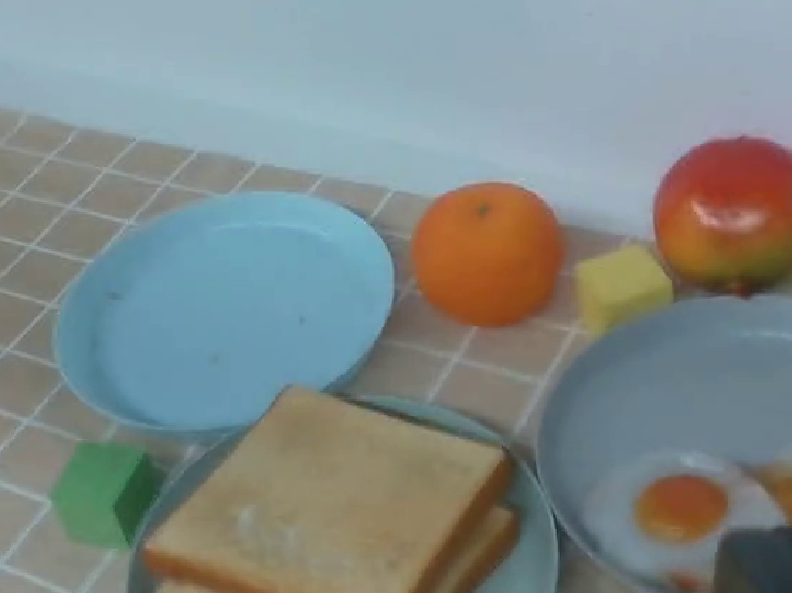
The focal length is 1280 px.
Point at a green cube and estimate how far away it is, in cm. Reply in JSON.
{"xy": [108, 484], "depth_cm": 58.7}
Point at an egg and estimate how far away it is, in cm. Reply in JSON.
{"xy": [675, 498], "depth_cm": 54.3}
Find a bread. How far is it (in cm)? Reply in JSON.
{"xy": [315, 530], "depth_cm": 53.0}
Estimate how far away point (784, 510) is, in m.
0.529
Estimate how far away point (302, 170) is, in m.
0.796
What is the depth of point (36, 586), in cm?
59.4
